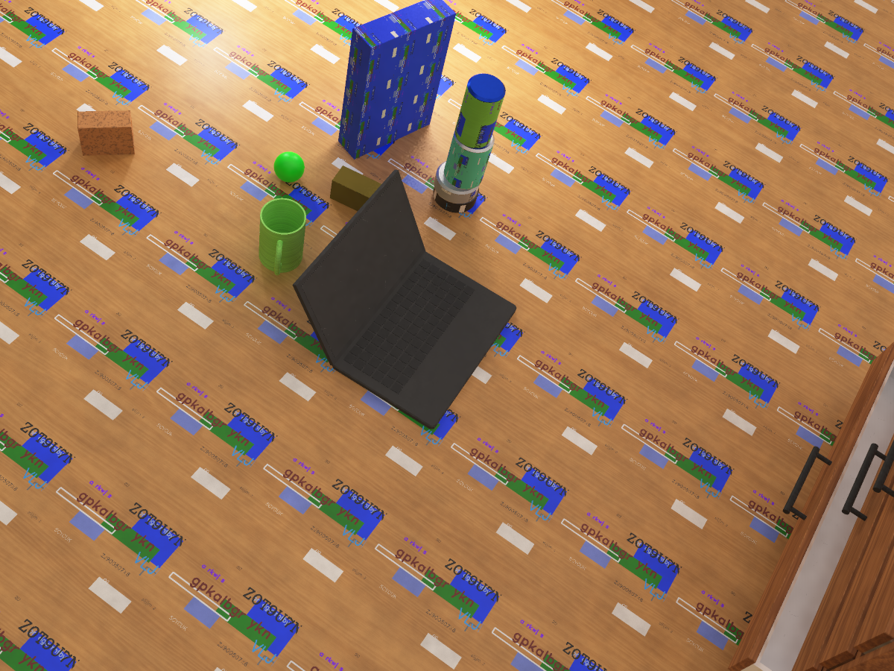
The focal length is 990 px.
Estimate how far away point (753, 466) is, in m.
1.73
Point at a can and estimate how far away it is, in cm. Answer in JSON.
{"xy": [466, 164], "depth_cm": 178.1}
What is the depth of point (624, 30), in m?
2.27
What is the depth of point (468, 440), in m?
1.66
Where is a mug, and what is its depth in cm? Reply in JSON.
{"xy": [281, 245], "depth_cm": 167.3}
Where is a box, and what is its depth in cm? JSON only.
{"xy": [106, 133], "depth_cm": 177.5}
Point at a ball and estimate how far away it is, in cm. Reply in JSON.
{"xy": [289, 166], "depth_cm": 182.2}
